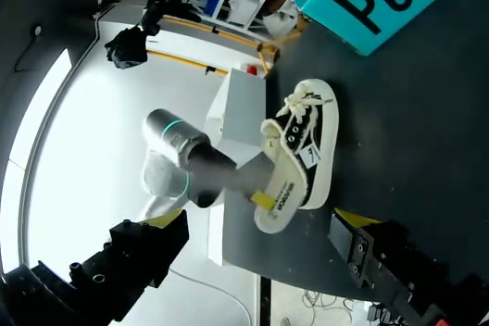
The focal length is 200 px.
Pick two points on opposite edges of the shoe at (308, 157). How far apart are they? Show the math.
True span ≈ 12.6 cm
Edge pixels: (265, 154), (332, 159)
Span in pixels = √((332 - 265)² + (159 - 154)²) = 67 px
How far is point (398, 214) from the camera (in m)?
0.20
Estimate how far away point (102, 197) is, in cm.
121.6
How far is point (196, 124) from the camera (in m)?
1.87
